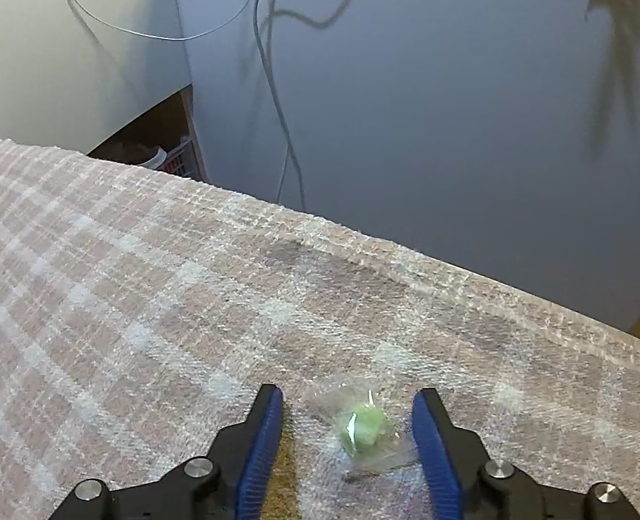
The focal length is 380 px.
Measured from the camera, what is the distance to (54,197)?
0.224 metres

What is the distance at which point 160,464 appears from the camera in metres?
0.110

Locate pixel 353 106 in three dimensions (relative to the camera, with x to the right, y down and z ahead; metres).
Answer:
(0.050, -0.245, 0.562)

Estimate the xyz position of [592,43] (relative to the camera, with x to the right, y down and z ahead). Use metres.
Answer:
(0.323, -0.281, 0.313)

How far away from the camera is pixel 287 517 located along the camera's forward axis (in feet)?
0.319

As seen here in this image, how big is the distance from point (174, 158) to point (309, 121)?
1.066ft

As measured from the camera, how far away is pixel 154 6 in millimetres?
513

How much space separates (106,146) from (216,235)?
673 mm

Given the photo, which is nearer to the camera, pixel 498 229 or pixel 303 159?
pixel 498 229

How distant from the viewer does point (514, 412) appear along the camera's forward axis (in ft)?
0.375

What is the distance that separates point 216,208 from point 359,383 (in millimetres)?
121

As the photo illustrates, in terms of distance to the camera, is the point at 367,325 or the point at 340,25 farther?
the point at 340,25

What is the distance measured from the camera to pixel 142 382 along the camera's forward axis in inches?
5.18

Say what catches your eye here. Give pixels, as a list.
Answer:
- clear wrapper [364,432]

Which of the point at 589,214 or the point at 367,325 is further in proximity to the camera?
the point at 589,214

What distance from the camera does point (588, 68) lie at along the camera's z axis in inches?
13.26

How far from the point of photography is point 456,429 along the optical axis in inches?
3.43

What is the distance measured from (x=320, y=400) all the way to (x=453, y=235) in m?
0.563
